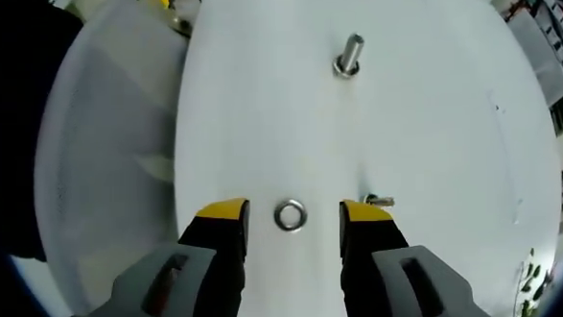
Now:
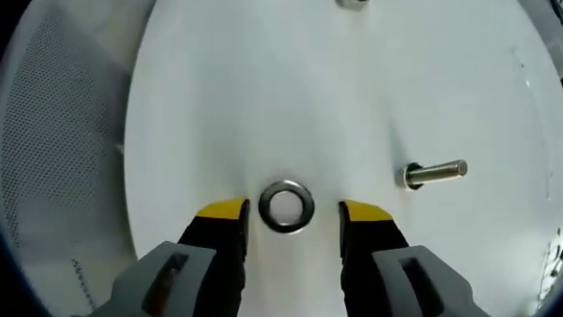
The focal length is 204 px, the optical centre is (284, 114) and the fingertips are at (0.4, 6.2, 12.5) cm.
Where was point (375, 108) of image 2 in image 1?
[350, 156]
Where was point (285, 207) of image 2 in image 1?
[289, 216]
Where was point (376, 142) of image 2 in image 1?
[348, 179]
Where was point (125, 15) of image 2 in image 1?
[162, 64]
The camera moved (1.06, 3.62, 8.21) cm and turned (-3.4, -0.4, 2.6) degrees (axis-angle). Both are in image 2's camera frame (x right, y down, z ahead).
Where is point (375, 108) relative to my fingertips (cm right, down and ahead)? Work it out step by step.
In image 1: (350, 156)
Lens distortion: too large to triangulate
Estimated depth ≈ 14.0 cm
Right of the camera ≈ 6.7 cm
Down from the camera ≈ -0.5 cm
From the fingertips = (right, down, depth) - fingertips = (6.7, -0.5, 14.0) - (0.4, 6.2, 12.5) = (6.3, -6.7, 1.5) cm
Between the fingers? no
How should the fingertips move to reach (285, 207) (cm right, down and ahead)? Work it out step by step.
In image 1: (289, 216)
Lens distortion: small
Corrected for the turn = (289, 216) rotated by (3.4, 0.4, -2.6) degrees = (294, 201)
Disparity in x = 294 - 285 = 9 px, too small to triangulate
Estimated depth ≈ 11.9 cm
Right of the camera ≈ 0.1 cm
Down from the camera ≈ 5.9 cm
From the fingertips = (right, down, depth) - fingertips = (0.1, 5.9, 11.9) - (0.4, 6.2, 12.5) = (-0.3, -0.3, -0.6) cm
Between the fingers? yes
